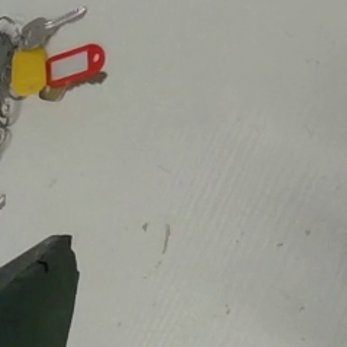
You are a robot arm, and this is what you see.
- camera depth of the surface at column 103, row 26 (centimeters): 41.9
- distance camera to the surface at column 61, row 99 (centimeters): 42.8
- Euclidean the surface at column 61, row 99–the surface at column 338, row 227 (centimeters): 20.7
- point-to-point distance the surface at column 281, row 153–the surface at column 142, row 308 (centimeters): 12.4
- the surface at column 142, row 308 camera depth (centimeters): 37.6
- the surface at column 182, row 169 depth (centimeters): 37.6
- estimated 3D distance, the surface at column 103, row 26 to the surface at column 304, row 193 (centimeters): 17.9
